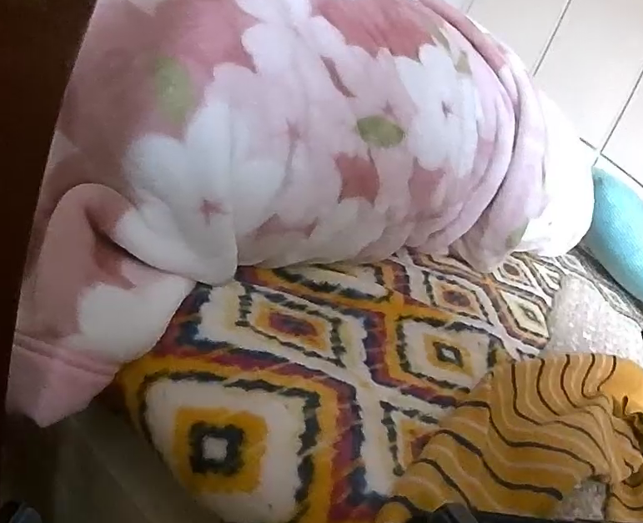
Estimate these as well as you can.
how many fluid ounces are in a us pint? 16 fluid ounces
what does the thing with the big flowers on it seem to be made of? it looks like a soft, plush fleece fabric.
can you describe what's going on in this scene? a bundled-up, fluffy fabric with a flower print is lying on top of a colorful patterned textile. a mustard cloth with wavy stripes is at the lower right, and something light blue is by the pale tiles on the right.
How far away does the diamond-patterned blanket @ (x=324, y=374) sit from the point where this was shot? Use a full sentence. Along the camera's viewing axis, the diamond-patterned blanket @ (x=324, y=374) is 0.305m out.
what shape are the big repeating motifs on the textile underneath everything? diamonds, nested inside each other
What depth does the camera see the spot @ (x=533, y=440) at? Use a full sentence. The spot @ (x=533, y=440) appears at a camera distance of 0.340m.
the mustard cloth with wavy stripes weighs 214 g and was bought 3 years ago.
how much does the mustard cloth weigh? the mustard cloth weighs 214 g.
